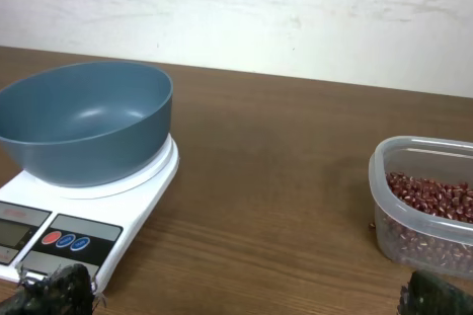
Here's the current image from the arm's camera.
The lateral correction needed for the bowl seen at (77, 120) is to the left.
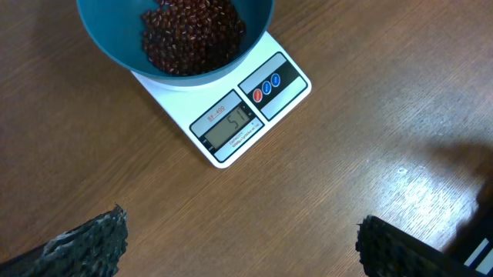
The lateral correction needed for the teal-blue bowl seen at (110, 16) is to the left.
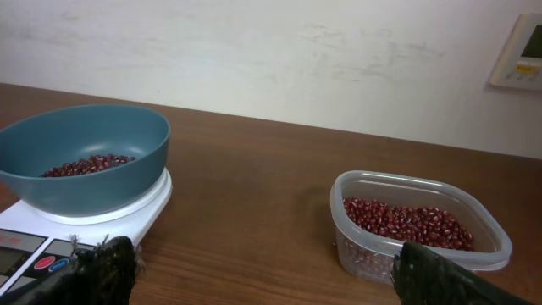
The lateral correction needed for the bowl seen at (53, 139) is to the left.
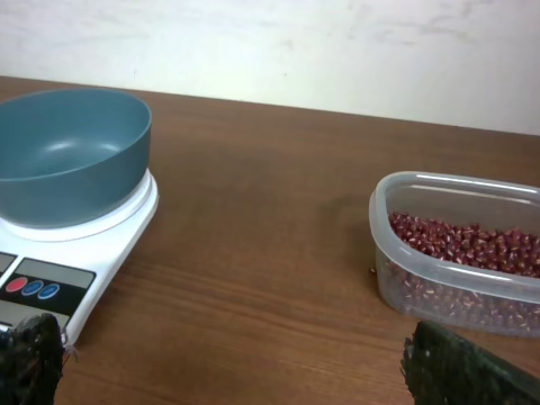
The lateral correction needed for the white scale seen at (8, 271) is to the left.
